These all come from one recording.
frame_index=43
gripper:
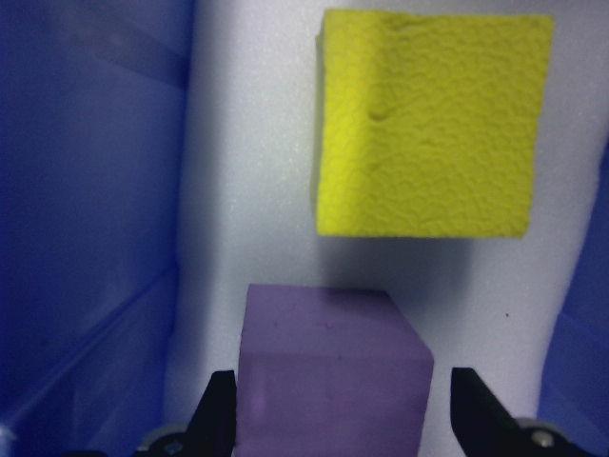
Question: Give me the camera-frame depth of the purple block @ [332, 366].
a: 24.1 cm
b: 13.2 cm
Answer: b: 13.2 cm

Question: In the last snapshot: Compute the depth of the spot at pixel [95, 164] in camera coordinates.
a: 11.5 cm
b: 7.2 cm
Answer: a: 11.5 cm

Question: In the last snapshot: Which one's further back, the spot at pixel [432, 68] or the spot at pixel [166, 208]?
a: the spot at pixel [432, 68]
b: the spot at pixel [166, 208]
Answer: b: the spot at pixel [166, 208]

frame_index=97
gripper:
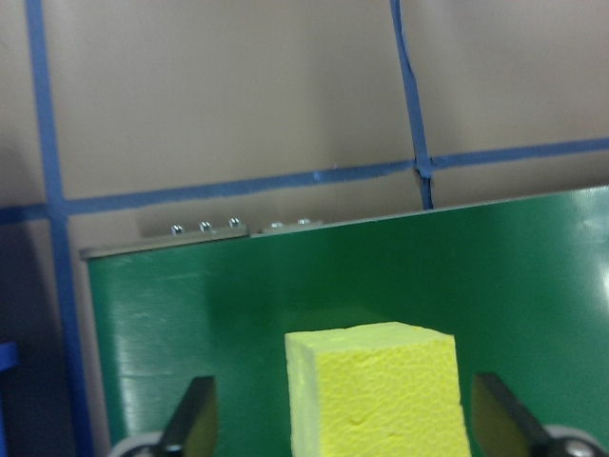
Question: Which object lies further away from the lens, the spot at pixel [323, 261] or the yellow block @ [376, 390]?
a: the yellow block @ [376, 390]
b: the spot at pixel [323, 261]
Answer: b: the spot at pixel [323, 261]

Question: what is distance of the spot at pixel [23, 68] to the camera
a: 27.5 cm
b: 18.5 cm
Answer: a: 27.5 cm

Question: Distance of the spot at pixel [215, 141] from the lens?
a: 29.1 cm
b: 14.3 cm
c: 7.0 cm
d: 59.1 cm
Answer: a: 29.1 cm

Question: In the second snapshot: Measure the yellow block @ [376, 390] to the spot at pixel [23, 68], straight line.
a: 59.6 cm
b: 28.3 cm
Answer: b: 28.3 cm

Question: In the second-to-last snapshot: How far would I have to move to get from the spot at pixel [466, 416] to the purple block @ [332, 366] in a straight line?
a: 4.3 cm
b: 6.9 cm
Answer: a: 4.3 cm

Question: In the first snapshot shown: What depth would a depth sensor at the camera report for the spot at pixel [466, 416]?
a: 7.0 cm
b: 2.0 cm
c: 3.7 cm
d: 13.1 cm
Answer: d: 13.1 cm

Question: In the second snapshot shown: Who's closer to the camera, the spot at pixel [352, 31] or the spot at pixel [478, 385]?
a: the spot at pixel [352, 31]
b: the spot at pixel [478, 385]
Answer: b: the spot at pixel [478, 385]

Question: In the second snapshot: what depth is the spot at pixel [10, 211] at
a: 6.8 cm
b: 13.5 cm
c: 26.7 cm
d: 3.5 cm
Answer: c: 26.7 cm

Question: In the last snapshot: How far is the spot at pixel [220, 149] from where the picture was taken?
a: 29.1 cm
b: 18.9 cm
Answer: a: 29.1 cm

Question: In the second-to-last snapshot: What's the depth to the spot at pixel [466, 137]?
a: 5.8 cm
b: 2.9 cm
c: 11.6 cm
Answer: c: 11.6 cm

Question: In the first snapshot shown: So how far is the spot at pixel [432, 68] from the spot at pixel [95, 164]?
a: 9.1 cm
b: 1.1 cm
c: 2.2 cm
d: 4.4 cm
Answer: a: 9.1 cm

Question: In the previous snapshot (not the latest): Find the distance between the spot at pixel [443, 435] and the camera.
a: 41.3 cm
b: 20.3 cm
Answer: b: 20.3 cm

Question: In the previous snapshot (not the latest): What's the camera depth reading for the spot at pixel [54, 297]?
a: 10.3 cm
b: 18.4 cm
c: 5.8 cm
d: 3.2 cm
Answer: a: 10.3 cm

